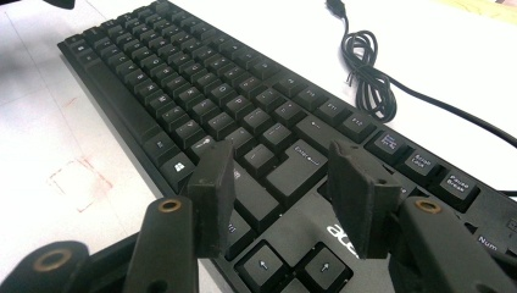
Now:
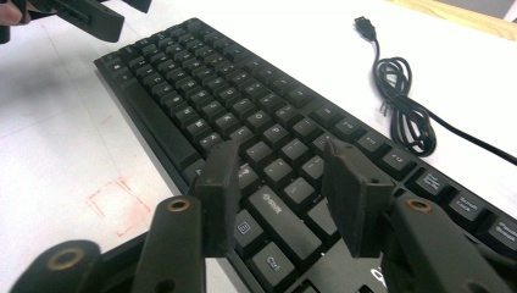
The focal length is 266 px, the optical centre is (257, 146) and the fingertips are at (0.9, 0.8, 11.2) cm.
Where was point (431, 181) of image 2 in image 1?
[388, 141]
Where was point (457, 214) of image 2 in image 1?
[412, 170]
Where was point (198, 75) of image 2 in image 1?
[164, 53]
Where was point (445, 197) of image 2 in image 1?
[402, 156]
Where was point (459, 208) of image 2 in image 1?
[413, 165]
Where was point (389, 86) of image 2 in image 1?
[356, 58]
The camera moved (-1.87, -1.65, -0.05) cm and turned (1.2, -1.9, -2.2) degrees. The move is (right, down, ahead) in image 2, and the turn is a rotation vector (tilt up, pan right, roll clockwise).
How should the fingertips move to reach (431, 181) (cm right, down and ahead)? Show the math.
In image 1: (388, 141)
Lens distortion: small
Without the rotation = (388, 141) rotated by (-1.2, 1.9, 2.2) degrees = (399, 152)
Parallax in x = 399 - 431 = -32 px
Pixels from centre = 399 - 257 = 142 px
Depth = (focal length * move right - pixels from centre * move ahead) / parallax = (266 * (-1.87) - 142 * (-0.05)) / (-32) = (-497.42 - (-7.1)) / (-32) = -490.32 / (-32) = 15.3 cm
Right of the camera = (x - centre x) * depth / focal length = (431 - 257) * 15.3 / 266 = 10.0 cm
Down from the camera = (y - centre y) * depth / focal length = (181 - 146) * 15.3 / 266 = 2.0 cm
Offset = (right, down, depth) - fingertips = (10.0, 2.0, 15.3) - (0.9, 0.8, 11.2) = (9.1, 1.2, 4.1) cm
Is that point where the fingertips would close? no
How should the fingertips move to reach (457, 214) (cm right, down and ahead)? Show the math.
In image 1: (412, 170)
Lens distortion: small
Without the rotation = (412, 170) rotated by (-1.2, 1.9, 2.2) degrees = (423, 182)
Parallax in x = 423 - 457 = -34 px
Pixels from centre = 423 - 257 = 166 px
Depth = (focal length * move right - pixels from centre * move ahead) / parallax = (266 * (-1.87) - 166 * (-0.05)) / (-34) = (-497.42 - (-8.3)) / (-34) = -489.12 / (-34) = 14.4 cm
Right of the camera ≈ 11.0 cm
Down from the camera ≈ 3.7 cm
Offset = (right, down, depth) - fingertips = (11.0, 3.7, 14.4) - (0.9, 0.8, 11.2) = (10.1, 2.9, 3.2) cm
Is that point where the fingertips would close? no
